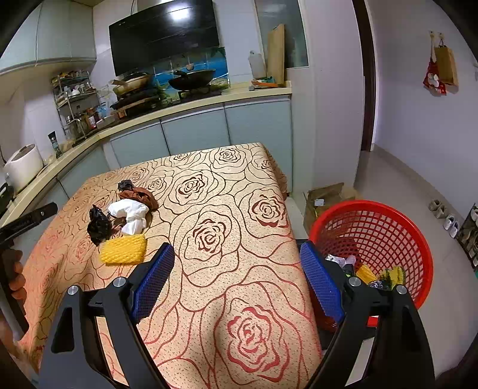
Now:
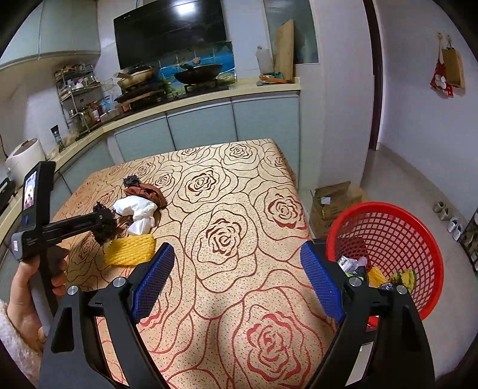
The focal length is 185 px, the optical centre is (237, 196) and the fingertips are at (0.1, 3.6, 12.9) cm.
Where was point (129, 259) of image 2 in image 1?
[122, 257]
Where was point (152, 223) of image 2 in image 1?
[144, 224]
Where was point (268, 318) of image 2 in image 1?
[247, 310]
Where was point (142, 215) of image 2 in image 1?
[134, 217]
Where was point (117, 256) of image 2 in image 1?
[111, 254]
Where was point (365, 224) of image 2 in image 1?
[351, 223]
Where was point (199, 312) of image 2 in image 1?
[184, 305]
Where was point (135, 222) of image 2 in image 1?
[128, 223]
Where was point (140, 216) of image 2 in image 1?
[132, 217]
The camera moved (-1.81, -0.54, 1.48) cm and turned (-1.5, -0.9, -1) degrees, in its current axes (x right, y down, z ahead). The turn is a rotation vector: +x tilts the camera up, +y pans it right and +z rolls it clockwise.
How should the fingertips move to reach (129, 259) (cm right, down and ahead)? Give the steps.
In image 1: (122, 257)
Lens distortion: too large to triangulate
Estimated depth ~ 20.1 cm
Right of the camera ~ -14.2 cm
Down from the camera ~ 8.3 cm
Offset = (right, down, depth) - fingertips = (-14.2, 8.3, 20.1) - (0.1, 3.6, 12.9) = (-14.3, 4.7, 7.2) cm
Is that point where the fingertips would close? no
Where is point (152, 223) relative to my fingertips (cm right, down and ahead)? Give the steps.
In image 1: (144, 224)
Lens distortion: too large to triangulate
Estimated depth ~ 26.3 cm
Right of the camera ~ -13.2 cm
Down from the camera ~ 4.1 cm
Offset = (right, down, depth) - fingertips = (-13.2, 4.1, 26.3) - (0.1, 3.6, 12.9) = (-13.3, 0.5, 13.4) cm
Is that point where the fingertips would close? no
